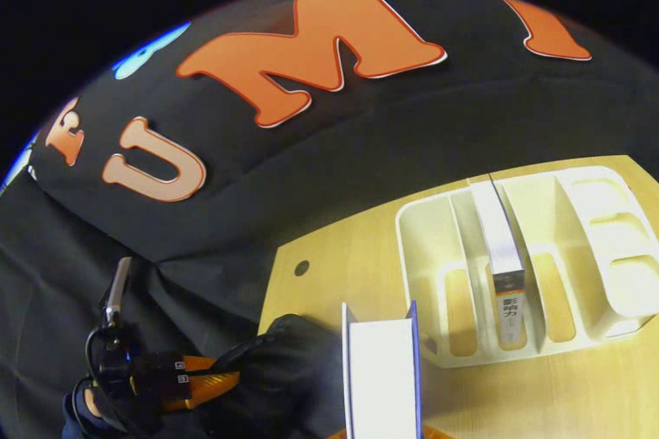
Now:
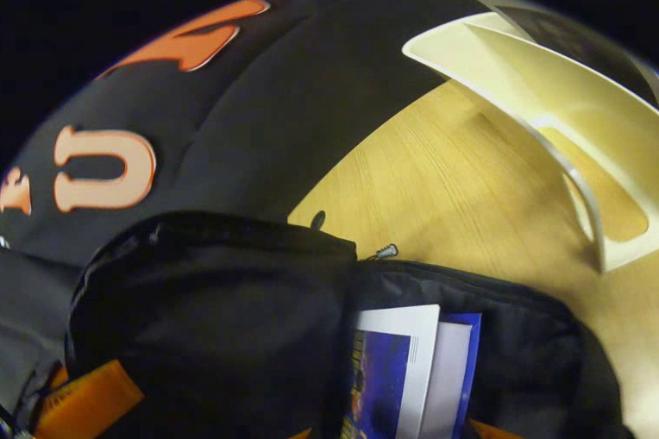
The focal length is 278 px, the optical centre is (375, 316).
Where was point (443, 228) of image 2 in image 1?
[375, 310]
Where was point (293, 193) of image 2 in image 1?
[286, 236]
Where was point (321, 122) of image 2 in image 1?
[330, 199]
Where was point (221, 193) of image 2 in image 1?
[237, 221]
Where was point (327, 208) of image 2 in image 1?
[312, 260]
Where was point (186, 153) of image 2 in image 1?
[227, 186]
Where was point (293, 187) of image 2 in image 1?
[288, 232]
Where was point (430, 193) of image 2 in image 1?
[377, 285]
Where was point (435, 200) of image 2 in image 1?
[377, 291]
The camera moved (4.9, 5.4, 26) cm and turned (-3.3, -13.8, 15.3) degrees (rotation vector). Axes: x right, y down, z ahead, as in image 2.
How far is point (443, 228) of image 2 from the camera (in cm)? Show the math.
Same point in image 1: (375, 310)
Lens distortion: too large to triangulate
Depth ≈ 30.6 cm
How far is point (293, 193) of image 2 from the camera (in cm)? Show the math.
Same point in image 1: (286, 236)
Lens distortion: too large to triangulate
Depth ≈ 59.1 cm
